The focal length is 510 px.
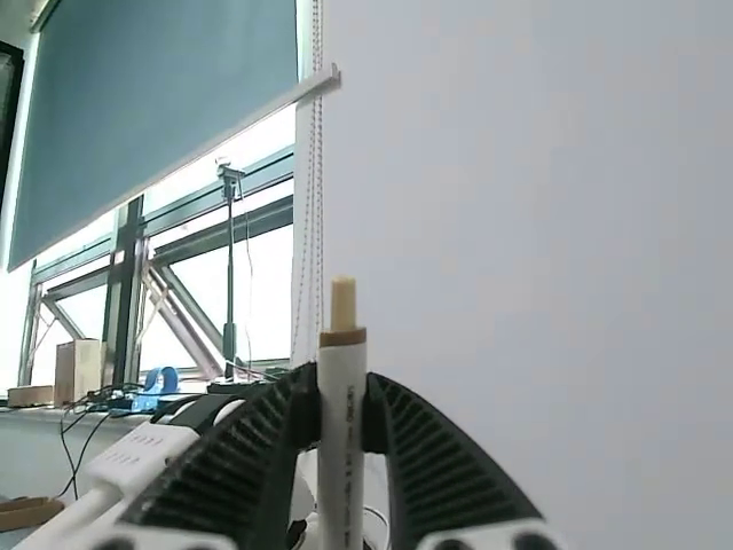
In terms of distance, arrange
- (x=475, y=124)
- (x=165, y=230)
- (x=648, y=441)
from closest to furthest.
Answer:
(x=648, y=441) → (x=475, y=124) → (x=165, y=230)

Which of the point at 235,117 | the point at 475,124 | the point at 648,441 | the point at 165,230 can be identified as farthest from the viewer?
the point at 165,230

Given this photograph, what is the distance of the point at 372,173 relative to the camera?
79.6 centimetres

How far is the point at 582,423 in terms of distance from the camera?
0.526 metres

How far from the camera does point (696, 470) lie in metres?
0.462

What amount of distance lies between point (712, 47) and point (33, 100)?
2.606m

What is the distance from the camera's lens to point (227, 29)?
1.267 meters

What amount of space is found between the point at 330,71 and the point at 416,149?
10.06 inches

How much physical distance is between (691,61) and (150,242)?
5.042 feet

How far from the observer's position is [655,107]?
558 mm

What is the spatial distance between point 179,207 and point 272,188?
458mm

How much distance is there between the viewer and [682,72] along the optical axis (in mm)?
547

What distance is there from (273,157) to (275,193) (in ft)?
0.300

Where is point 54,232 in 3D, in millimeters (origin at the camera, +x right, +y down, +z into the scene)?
(-1136, -154, 1828)

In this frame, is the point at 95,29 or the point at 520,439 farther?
the point at 95,29

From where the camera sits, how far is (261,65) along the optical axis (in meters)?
1.134

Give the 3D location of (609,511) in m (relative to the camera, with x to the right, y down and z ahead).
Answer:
(0.222, 0.224, 0.493)

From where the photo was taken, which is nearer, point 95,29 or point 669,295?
point 669,295

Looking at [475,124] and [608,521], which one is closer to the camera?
[608,521]

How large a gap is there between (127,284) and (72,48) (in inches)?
41.54

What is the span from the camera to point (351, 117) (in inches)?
33.56

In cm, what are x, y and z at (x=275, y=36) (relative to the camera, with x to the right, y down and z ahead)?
(-21.9, -51.8, 112.2)

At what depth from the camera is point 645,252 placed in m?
0.537
